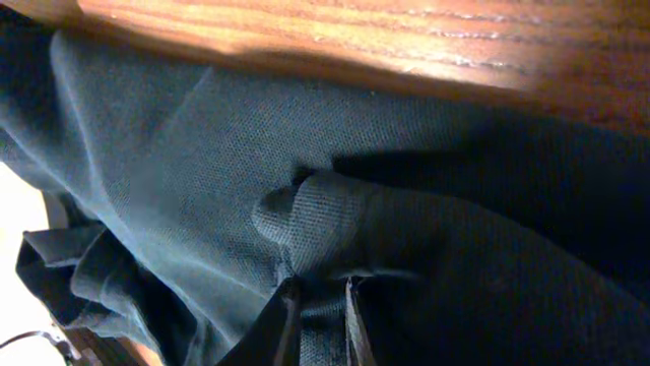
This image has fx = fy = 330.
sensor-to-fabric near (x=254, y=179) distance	9.1 centimetres
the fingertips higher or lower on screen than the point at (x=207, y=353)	higher
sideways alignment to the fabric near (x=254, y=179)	left 1.9 centimetres
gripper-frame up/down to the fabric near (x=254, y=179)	up 3.4 centimetres
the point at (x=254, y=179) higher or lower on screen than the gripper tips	higher
